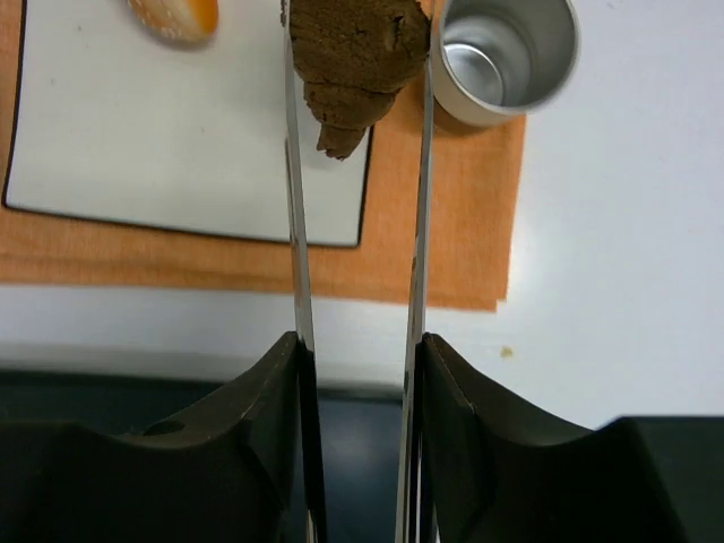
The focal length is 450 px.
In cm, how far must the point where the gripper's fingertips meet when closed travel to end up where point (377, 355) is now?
17.9

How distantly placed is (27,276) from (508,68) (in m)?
0.343

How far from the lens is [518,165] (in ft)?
1.042

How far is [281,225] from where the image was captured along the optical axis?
11.30 inches

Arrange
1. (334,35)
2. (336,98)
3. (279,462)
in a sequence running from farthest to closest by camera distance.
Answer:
(336,98) > (334,35) > (279,462)

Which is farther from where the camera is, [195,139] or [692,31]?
[692,31]

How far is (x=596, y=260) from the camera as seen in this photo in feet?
1.120

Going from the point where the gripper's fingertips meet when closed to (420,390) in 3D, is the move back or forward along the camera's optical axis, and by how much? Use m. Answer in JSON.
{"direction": "back", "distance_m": 0.027}

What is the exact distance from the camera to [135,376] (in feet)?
0.992

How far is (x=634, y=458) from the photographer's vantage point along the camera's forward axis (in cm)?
3.3

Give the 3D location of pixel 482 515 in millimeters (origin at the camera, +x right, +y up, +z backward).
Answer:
(16, -34, -63)

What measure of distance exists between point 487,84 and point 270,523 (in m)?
0.312

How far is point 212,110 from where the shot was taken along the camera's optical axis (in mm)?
284

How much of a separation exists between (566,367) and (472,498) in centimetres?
31.4

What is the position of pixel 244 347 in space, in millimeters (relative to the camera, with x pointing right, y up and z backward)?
(-88, -50, -312)

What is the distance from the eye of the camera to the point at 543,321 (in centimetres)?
33.9

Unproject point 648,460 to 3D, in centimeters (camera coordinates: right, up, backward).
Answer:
(2.0, -1.4, -3.2)

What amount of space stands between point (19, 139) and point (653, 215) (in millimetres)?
440

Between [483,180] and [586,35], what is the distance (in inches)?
5.43

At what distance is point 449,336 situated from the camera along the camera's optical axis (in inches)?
13.04

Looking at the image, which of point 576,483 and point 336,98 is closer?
point 576,483

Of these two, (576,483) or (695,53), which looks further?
(695,53)

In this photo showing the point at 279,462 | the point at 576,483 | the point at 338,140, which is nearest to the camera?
the point at 576,483

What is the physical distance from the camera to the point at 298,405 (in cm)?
11.1

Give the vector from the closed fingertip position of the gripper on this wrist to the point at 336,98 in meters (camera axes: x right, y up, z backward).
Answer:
(-0.013, 0.104, -0.058)

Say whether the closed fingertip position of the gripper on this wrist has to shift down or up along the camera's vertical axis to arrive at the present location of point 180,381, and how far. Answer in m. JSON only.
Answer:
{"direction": "down", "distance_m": 0.051}

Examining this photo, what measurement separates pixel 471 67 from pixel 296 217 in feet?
0.533
